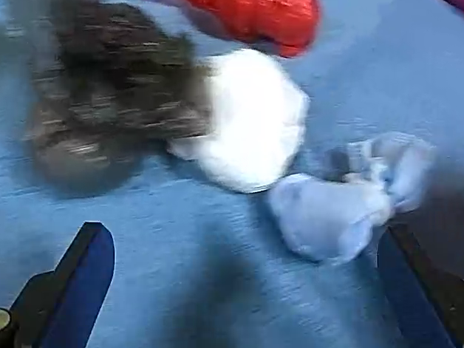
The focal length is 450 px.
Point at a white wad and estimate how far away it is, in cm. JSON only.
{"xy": [251, 114], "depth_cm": 18.1}
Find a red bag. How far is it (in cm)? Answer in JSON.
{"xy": [251, 0], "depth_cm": 25.9}
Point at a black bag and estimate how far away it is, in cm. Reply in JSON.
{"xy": [95, 77], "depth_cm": 15.2}
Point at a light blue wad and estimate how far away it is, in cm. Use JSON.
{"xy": [346, 197], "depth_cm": 16.3}
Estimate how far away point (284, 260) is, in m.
0.177
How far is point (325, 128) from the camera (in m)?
0.237
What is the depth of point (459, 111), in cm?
28.6
